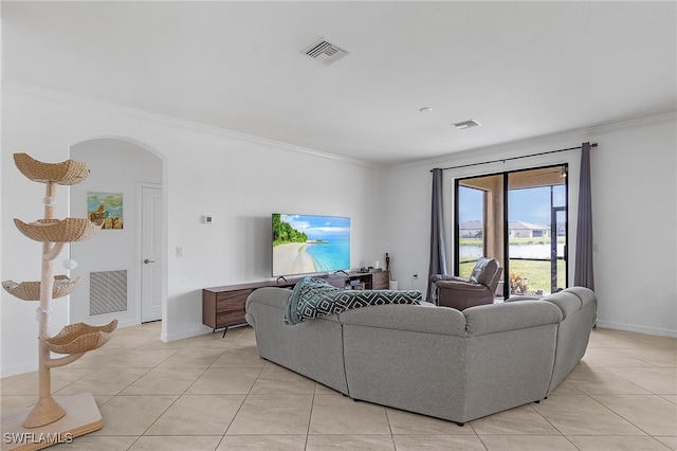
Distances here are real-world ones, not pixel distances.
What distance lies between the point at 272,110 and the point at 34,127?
7.35 feet

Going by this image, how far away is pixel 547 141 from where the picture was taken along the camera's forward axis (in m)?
5.20

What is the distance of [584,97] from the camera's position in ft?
12.2

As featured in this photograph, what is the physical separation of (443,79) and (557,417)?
9.14 feet

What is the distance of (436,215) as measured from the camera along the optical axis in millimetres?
6383

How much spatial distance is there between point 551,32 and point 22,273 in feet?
15.7

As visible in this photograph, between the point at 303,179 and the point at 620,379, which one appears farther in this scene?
the point at 303,179

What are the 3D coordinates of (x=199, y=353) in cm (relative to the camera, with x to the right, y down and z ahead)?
(-149, 136, 385)

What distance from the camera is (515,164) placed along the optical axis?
5.63m

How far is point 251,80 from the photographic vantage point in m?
3.26

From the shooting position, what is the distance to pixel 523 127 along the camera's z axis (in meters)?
4.70

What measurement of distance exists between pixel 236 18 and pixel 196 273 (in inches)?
124

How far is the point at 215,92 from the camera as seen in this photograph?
352 cm

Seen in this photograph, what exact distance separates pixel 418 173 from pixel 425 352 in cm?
498

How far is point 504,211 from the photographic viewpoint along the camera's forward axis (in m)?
5.81

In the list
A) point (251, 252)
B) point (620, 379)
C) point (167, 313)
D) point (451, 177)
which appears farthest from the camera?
point (451, 177)

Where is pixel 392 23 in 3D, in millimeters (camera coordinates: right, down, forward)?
(362, -1338, 2391)

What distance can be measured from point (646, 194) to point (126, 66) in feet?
19.2

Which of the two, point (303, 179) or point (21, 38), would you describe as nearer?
point (21, 38)

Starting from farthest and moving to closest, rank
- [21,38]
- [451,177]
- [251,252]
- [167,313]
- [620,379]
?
[451,177]
[251,252]
[167,313]
[620,379]
[21,38]

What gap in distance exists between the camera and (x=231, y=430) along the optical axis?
233 cm

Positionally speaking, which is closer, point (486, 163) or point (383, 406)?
point (383, 406)

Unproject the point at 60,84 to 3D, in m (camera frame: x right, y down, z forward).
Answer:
(-2.54, -1.29, 3.29)
